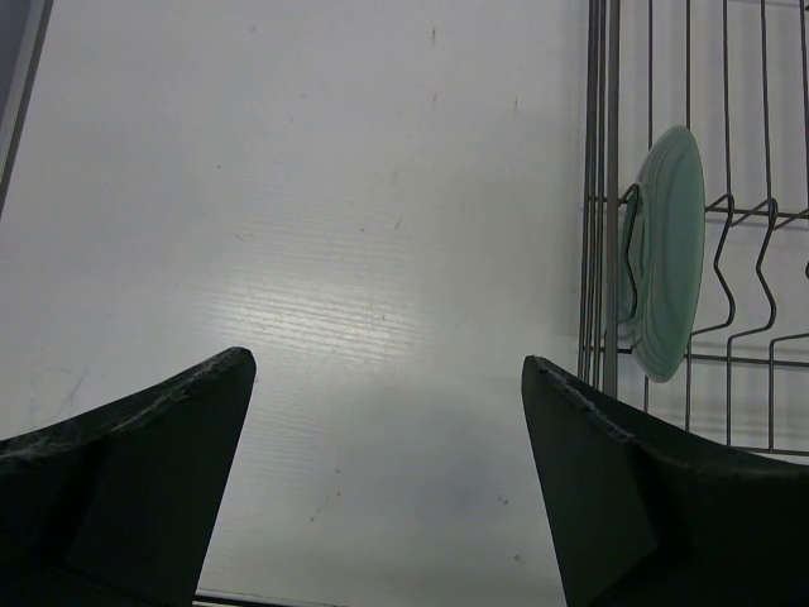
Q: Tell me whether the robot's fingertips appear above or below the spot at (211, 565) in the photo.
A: above
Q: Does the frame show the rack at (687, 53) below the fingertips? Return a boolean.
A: false
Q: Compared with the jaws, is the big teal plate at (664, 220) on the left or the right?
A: right
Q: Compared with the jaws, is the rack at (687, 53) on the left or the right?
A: right
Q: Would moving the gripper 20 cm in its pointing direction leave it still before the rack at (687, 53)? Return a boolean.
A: true
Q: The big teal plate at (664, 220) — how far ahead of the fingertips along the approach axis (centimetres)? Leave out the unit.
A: 10.9
